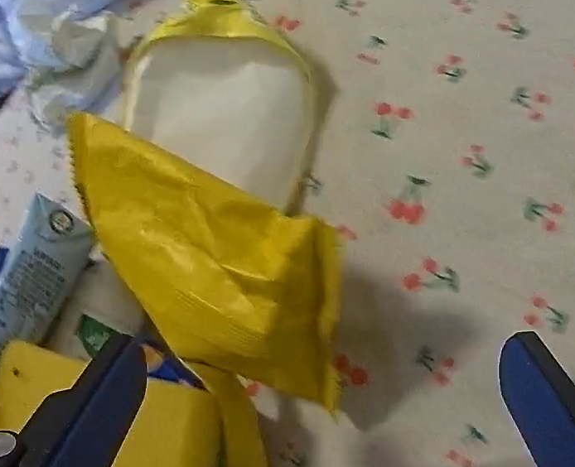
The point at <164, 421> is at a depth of 146mm.
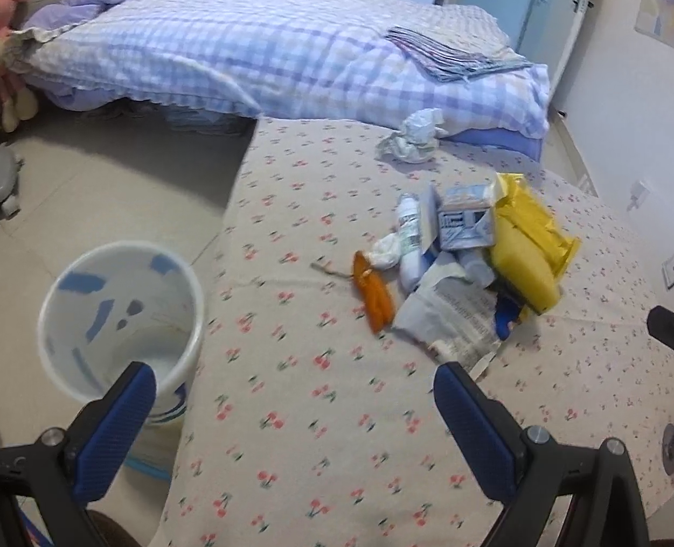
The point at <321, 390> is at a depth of 247mm.
